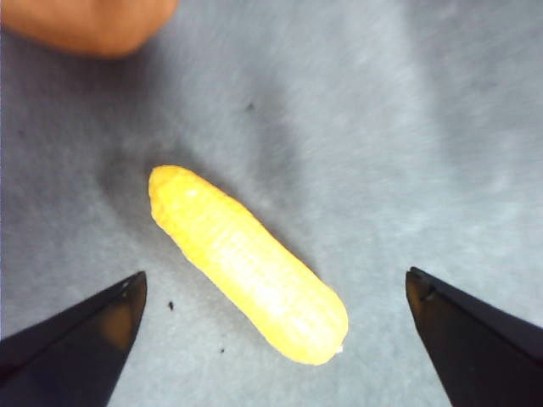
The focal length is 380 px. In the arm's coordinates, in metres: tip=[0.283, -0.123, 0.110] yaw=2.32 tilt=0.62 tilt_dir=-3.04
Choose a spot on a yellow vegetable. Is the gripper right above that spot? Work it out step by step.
Yellow vegetable: at (250, 262)
Where the gripper would land: (224, 282)
Error right in the image ≈ 0.012 m
Error up in the image ≈ 0.010 m
Image right, in the arm's axes = (cos(yaw), sin(yaw)) = (cos(2.32), sin(2.32)) = (-0.681, 0.732)
Image up, in the arm's axes = (-sin(yaw), cos(yaw)) = (-0.732, -0.681)
Move = error right × image right + error up × image up = 0.012 × (-0.681, 0.732) + 0.010 × (-0.732, -0.681) = (-0.015, 0.002) m
Target = tip + move = (0.283, -0.123) + (-0.015, 0.002) = (0.268, -0.121) m
Distance to move = √((-0.015)² + 0.002²) = 0.015 m
Lined up (within 0.02 m)? 0.015 < 0.02, so yes
